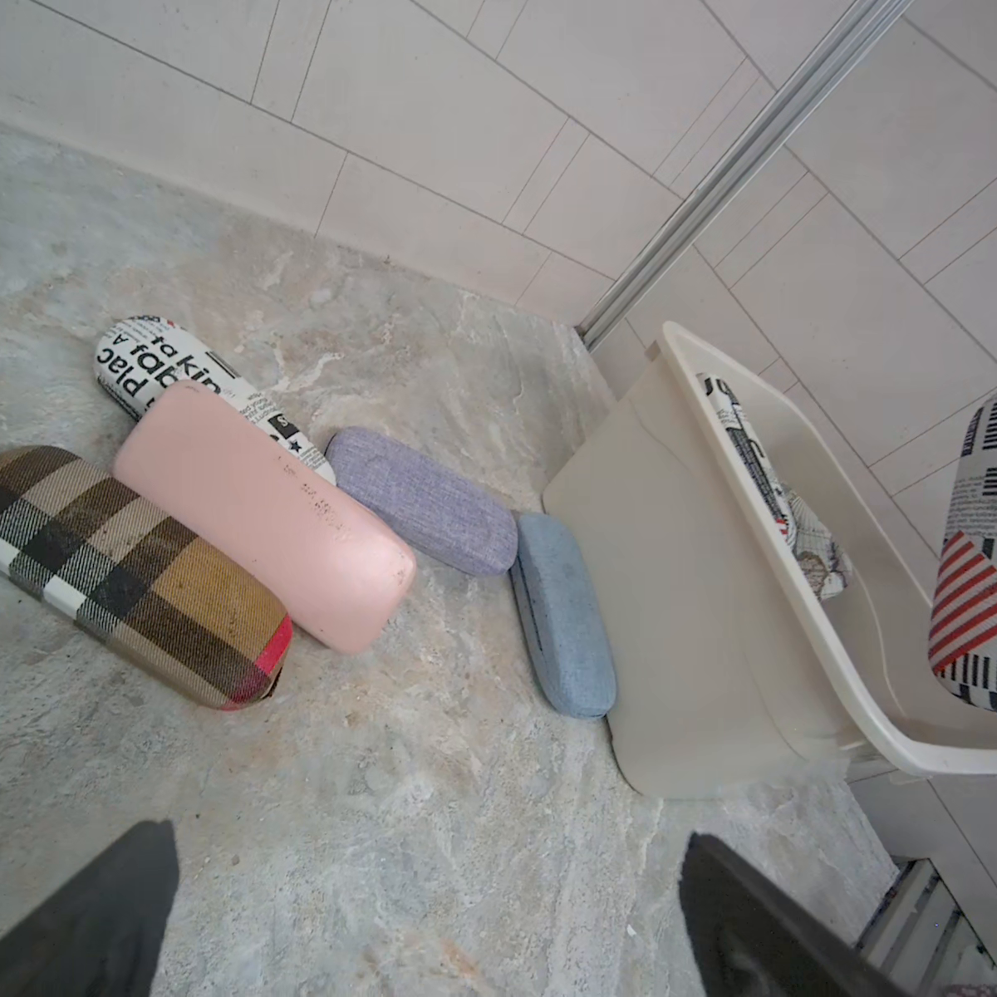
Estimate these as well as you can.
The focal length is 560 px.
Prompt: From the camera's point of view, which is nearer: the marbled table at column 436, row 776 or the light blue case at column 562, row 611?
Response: The marbled table.

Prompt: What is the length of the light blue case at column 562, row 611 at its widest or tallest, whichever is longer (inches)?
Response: Around 6.0 inches.

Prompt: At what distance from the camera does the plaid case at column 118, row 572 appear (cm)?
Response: Around 25.1 centimetres.

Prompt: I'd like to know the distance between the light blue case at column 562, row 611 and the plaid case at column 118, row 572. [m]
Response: Around 0.284 metres.

